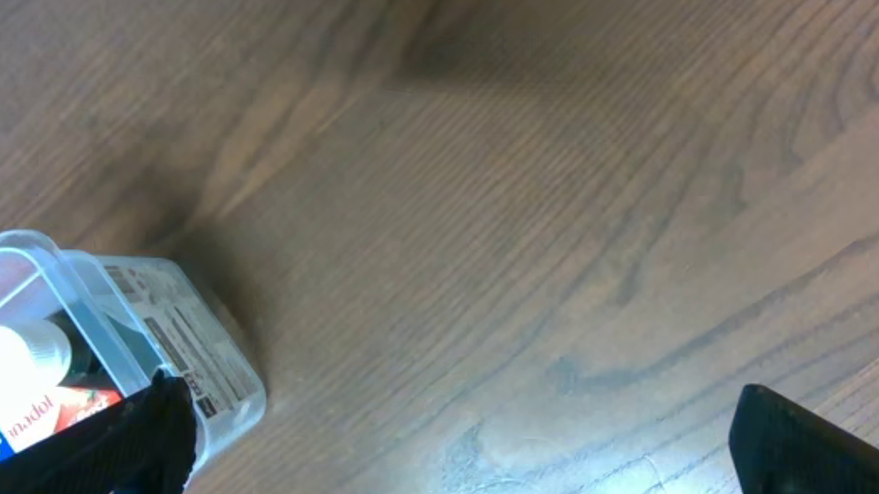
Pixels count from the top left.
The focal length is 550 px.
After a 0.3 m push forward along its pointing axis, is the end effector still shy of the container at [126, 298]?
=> No
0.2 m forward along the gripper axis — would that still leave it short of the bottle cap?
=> No
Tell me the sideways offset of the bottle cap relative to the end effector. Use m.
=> Left by 0.165 m
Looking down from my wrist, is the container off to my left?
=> Yes
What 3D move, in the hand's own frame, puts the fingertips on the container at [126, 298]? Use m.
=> Left by 0.152 m, down by 0.059 m, forward by 0.135 m
